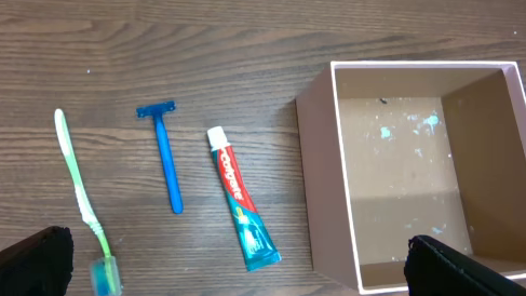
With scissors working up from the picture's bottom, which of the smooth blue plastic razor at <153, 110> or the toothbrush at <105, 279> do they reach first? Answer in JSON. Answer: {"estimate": "the toothbrush"}
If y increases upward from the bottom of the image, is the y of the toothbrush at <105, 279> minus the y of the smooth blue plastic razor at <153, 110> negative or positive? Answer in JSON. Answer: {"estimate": "negative"}
